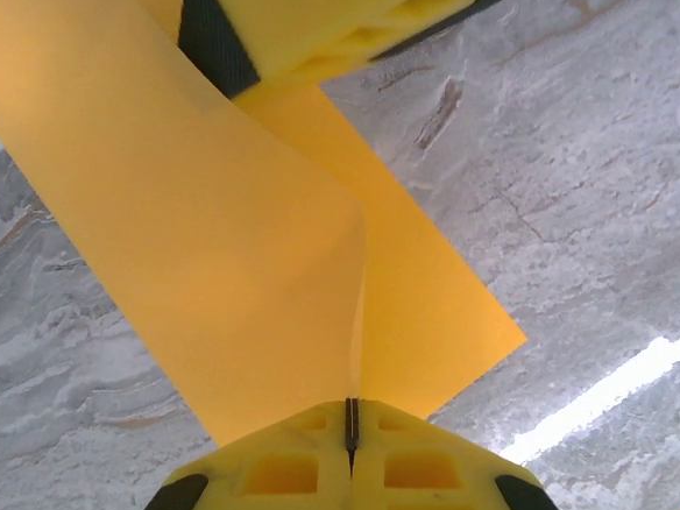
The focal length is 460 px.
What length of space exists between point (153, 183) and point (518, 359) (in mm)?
128

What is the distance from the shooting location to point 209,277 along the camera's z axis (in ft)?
0.481

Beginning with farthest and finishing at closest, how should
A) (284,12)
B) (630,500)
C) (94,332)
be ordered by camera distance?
(94,332) > (630,500) > (284,12)

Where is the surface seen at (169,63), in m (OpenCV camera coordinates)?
(-0.057, -0.064, 0.151)

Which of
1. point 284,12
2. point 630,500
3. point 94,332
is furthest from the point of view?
point 94,332

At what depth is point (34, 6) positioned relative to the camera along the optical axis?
0.159m

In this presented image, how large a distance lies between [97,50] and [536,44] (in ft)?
0.471

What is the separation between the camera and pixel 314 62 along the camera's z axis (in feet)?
0.272

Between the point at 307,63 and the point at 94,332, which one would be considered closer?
the point at 307,63

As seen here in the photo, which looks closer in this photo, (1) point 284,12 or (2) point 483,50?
(1) point 284,12

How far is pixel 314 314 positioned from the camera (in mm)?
141

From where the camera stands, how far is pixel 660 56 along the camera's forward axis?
13.3 cm

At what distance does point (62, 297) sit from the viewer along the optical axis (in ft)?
0.502

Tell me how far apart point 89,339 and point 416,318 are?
0.107m

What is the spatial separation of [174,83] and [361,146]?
0.066 metres

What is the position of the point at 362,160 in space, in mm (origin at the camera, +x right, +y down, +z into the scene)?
(7, -29, 142)

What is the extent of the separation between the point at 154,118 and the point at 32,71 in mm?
49

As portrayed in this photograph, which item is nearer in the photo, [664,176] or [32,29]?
[664,176]

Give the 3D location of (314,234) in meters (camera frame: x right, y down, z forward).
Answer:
(-0.008, -0.006, 0.142)

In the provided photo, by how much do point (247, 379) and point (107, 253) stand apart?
6.2 cm

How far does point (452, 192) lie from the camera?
0.455 ft

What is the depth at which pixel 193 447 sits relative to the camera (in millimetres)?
145

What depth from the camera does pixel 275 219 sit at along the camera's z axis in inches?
5.68
